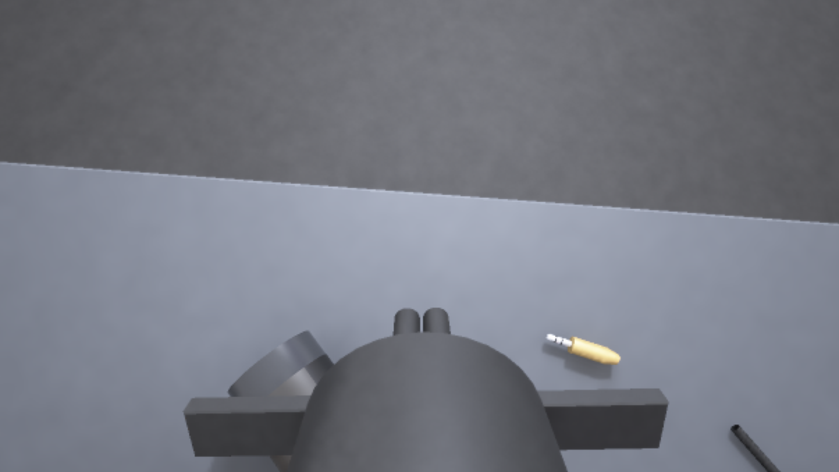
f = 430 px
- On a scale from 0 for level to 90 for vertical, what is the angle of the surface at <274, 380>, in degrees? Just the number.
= 4
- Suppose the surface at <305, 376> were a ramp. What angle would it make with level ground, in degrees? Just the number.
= 33
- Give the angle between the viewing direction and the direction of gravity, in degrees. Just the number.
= 15
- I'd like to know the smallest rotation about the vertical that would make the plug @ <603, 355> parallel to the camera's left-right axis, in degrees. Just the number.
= 17
